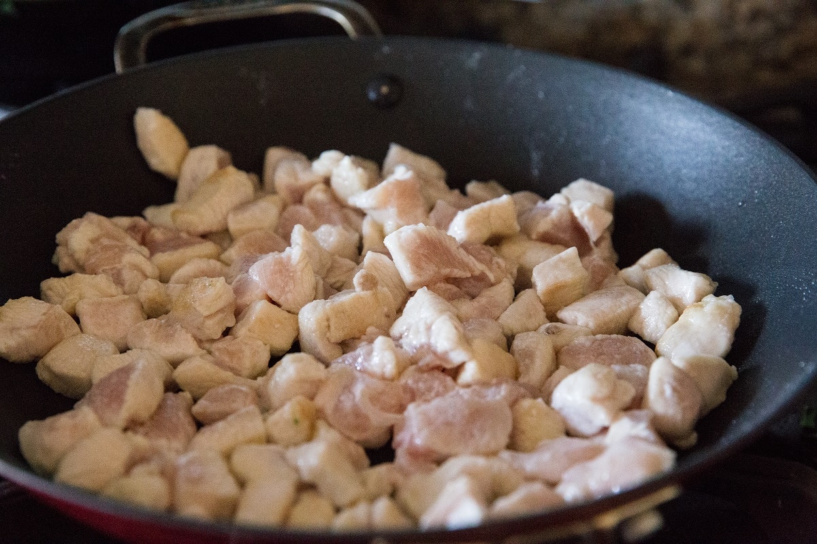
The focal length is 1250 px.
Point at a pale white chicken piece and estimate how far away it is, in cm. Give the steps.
Pixel: (615, 470)
Edges: (556, 491), (671, 450)
Size in the image = sqrt((671 - 556)^2 + (491 - 450)^2) = 122 px
Physical size ≈ 3.8 cm
Distance = focal length * physical size / size in the image = 1250 * 3.8 / 122 = 38.9 cm
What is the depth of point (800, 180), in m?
0.472
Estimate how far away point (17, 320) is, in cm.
45.5
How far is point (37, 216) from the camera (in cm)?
50.6
